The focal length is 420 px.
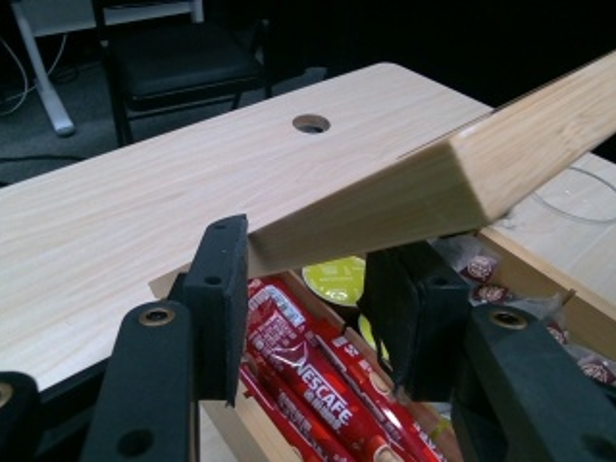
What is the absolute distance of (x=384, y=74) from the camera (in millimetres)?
679

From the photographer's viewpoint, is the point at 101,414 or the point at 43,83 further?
the point at 43,83

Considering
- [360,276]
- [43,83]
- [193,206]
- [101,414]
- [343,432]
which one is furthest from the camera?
[43,83]

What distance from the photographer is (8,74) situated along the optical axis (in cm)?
165.7

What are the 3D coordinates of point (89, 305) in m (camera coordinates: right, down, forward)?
(-0.175, 0.059, 0.320)

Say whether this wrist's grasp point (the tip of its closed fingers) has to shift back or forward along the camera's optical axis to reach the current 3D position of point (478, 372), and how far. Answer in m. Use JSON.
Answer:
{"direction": "back", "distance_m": 0.046}

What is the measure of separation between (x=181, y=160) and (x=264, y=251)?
38.9 centimetres

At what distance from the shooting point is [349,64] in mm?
1645

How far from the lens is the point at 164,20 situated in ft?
6.431

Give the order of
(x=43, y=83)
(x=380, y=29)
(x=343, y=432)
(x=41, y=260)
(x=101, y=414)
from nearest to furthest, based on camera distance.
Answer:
1. (x=101, y=414)
2. (x=343, y=432)
3. (x=41, y=260)
4. (x=380, y=29)
5. (x=43, y=83)

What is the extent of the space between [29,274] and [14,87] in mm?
1810

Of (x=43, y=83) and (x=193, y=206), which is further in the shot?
(x=43, y=83)

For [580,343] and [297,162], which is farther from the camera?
[297,162]

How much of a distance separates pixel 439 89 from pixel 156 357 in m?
0.679

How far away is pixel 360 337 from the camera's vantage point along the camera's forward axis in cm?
24.0

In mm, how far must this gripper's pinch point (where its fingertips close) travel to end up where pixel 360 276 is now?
164

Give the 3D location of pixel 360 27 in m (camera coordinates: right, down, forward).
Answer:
(0.189, -0.739, 1.536)

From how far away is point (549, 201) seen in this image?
1.221 ft

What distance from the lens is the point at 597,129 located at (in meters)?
0.065

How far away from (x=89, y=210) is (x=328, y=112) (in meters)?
0.334

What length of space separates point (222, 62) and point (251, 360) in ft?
3.473

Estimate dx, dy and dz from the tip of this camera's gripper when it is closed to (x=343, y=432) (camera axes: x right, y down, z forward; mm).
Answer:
(17, 88, 86)

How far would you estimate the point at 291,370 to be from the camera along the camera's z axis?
0.217 m

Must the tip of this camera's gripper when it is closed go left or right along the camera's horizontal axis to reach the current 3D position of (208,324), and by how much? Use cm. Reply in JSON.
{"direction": "left", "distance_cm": 1.8}

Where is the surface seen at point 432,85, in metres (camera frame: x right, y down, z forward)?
(0.190, -0.224, 0.661)

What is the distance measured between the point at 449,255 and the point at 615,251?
0.229m

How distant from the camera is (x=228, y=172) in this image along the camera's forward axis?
1.510ft
